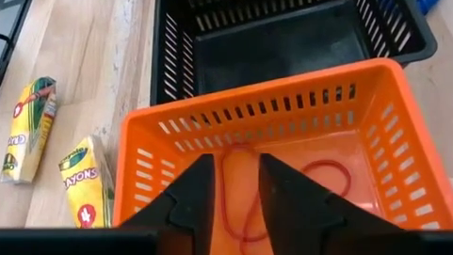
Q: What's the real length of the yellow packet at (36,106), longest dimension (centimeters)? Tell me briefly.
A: At full length, the yellow packet at (36,106) measures close to 9.5cm.
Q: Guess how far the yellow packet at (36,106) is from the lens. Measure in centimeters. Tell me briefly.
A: The yellow packet at (36,106) lies at roughly 26.9cm from the camera.
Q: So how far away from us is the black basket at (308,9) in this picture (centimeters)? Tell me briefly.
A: In camera coordinates, the black basket at (308,9) has a depth of 24.6cm.
